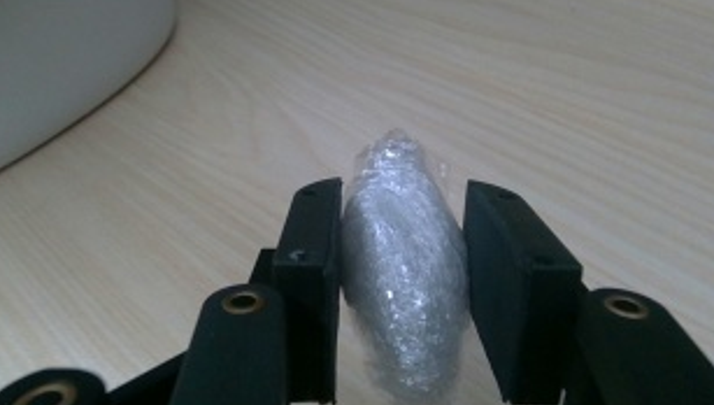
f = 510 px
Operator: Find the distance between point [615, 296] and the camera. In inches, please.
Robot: Point [615, 296] sits about 2.8 inches away.
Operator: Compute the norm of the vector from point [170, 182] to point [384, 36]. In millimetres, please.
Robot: Around 119 millimetres.
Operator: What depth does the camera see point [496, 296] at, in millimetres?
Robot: Roughly 82 millimetres.
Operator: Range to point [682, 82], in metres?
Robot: The camera is 0.210 metres from point [682, 82].
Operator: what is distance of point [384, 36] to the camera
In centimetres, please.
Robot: I'd say 23.8 centimetres.
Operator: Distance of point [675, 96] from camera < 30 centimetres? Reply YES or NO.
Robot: YES.
